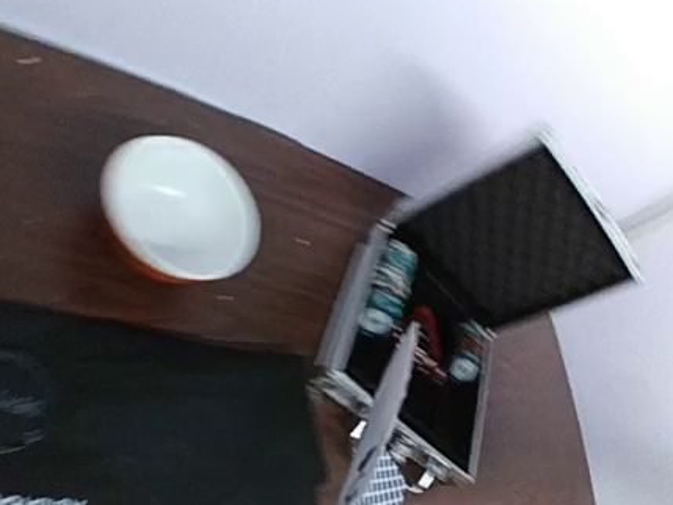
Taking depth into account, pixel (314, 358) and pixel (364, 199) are 0.239 m apart.
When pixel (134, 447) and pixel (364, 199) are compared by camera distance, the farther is pixel (364, 199).
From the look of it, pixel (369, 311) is 0.499 m from the camera.
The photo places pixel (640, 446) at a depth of 0.780 m.
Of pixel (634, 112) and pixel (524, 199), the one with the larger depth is pixel (634, 112).
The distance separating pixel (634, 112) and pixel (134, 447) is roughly 0.711 m.
